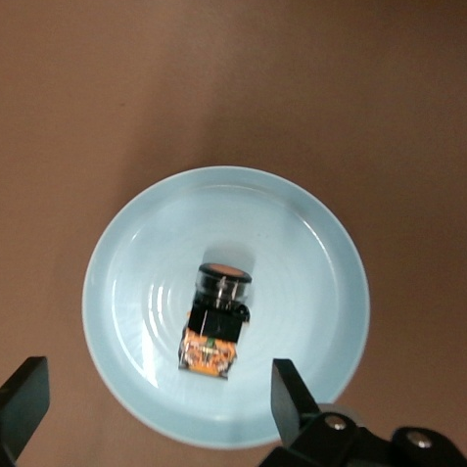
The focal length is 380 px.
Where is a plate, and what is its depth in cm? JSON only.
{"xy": [247, 219], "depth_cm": 25.6}
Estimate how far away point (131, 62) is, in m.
0.26
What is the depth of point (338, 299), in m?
0.25
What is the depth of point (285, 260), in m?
0.26
